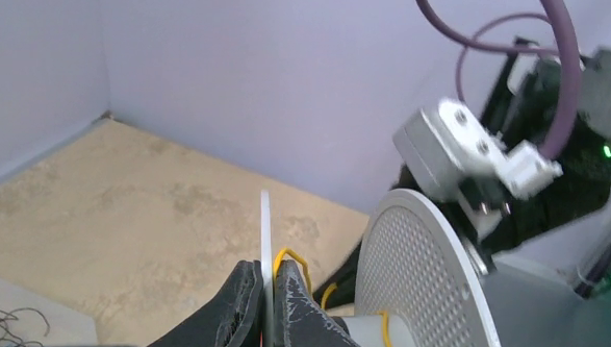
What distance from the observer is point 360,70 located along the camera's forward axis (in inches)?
30.76

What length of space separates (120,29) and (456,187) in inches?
34.84

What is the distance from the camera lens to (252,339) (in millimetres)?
89

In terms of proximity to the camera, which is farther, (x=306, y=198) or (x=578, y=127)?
(x=306, y=198)

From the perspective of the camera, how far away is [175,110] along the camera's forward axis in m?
0.97

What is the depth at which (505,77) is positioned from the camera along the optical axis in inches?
22.16

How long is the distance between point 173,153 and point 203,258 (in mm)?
304

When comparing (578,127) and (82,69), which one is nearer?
(578,127)

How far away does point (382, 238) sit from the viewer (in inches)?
8.34

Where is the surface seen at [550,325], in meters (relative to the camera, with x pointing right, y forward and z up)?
(0.393, 0.712, -0.244)

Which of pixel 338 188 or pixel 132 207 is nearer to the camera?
pixel 132 207

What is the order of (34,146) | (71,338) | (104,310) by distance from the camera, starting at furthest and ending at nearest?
(34,146) → (104,310) → (71,338)

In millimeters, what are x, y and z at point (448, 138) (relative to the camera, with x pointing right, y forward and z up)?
(68, 215, 17)

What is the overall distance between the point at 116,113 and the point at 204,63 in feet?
0.97

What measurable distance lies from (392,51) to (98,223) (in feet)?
1.85

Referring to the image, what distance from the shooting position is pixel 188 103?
0.94m

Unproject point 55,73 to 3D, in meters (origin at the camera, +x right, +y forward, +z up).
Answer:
(-0.479, 0.848, 0.191)

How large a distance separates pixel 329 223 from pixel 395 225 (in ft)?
2.10

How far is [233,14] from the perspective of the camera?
2.665ft

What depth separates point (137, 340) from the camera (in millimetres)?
572

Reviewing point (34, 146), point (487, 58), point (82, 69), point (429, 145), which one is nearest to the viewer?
point (429, 145)

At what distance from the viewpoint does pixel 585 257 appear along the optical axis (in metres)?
0.78

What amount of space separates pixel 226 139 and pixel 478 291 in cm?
85.6
